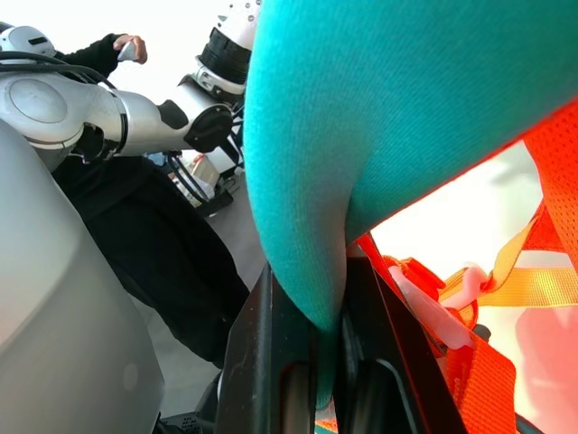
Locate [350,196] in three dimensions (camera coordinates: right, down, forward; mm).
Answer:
(12, -4, 63)

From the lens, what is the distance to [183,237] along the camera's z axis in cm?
90.5

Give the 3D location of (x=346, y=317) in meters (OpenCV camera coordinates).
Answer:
(0.011, 0.018, 0.064)

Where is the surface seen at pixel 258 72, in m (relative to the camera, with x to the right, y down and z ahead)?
(-0.004, -0.022, 0.055)

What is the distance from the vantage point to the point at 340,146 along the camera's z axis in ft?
0.187

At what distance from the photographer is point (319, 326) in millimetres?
66

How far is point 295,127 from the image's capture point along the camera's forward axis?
0.055 metres

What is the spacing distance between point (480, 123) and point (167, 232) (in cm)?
88.6

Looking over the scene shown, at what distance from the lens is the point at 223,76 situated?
349mm

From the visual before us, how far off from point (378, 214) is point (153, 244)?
866mm

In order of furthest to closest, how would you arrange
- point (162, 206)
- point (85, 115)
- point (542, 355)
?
point (162, 206) → point (85, 115) → point (542, 355)

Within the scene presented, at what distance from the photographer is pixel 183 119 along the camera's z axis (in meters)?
0.354

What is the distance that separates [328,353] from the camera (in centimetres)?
6.8

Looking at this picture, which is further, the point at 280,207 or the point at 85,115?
the point at 85,115

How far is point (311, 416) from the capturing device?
6.1cm

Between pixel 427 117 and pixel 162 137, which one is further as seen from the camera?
pixel 162 137

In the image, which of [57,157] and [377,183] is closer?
[377,183]

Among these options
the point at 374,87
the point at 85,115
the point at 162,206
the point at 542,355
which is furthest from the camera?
the point at 162,206

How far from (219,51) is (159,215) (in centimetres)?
61.8

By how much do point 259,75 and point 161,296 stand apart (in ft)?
2.939

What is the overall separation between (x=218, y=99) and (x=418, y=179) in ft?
1.098

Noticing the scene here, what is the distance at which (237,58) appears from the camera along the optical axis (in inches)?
13.31

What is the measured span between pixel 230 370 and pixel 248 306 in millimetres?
13
